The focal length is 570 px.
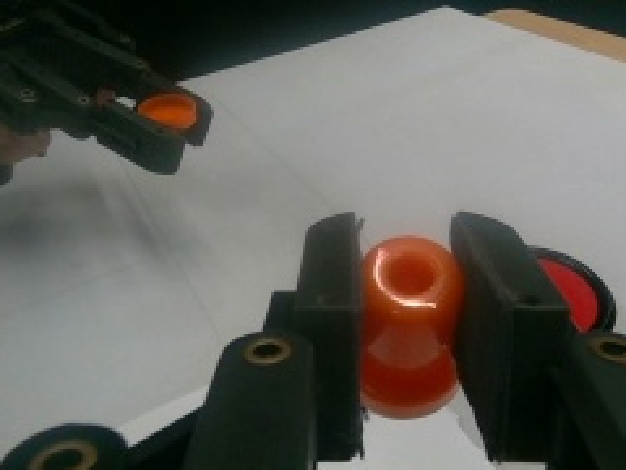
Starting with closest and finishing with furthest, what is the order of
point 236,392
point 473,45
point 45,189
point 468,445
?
point 236,392 < point 468,445 < point 45,189 < point 473,45

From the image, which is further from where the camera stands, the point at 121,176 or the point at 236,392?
the point at 121,176

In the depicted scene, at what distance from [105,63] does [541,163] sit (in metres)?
0.255

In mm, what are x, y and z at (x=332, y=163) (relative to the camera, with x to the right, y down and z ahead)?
(14, -48, 376)

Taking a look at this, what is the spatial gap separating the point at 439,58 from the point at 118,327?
359 mm

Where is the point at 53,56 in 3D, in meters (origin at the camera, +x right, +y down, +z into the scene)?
(-0.130, -0.090, 0.293)

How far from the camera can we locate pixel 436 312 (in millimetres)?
88

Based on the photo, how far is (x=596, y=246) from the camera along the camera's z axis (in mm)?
275

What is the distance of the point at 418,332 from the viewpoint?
0.292 ft

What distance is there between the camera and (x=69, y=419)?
0.240 m

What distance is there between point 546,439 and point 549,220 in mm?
247

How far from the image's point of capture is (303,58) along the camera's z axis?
21.00 inches

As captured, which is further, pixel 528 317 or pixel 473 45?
pixel 473 45

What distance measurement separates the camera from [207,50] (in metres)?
0.811

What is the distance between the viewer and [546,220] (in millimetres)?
299

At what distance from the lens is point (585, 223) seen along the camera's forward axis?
11.47 inches

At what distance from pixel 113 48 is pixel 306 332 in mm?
268
